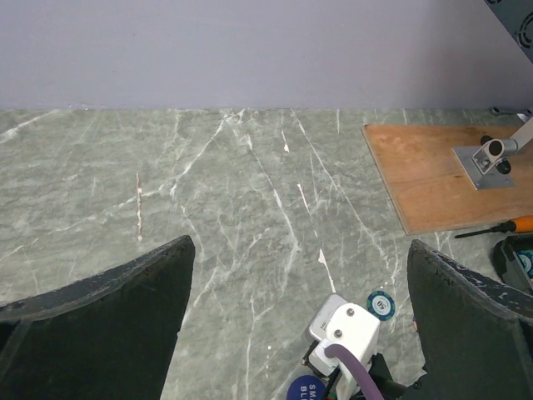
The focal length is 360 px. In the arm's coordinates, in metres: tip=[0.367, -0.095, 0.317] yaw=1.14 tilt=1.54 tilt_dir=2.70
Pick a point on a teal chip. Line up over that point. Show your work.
Teal chip: at (381, 302)
Spot straight below the gripper: (229, 384)
Error right in the image ≈ 0.183 m
Error up in the image ≈ 0.110 m
Image right, in the arm's axes = (cos(yaw), sin(yaw)) = (cos(1.14), sin(1.14)) = (0.418, 0.909)
Image up, in the arm's axes = (-sin(yaw), cos(yaw)) = (-0.909, 0.418)
Move = error right · image right + error up · image up = 0.183 · (0.418, 0.909) + 0.110 · (-0.909, 0.418) = (-0.023, 0.212) m
Goal = tip + move = (0.367, -0.095) + (-0.023, 0.212) = (0.344, 0.117) m
Length of the move = √((-0.023)² + 0.212²) = 0.213 m
Lined up already (within 0.02 m)? 0.213 ≥ 0.02, so no
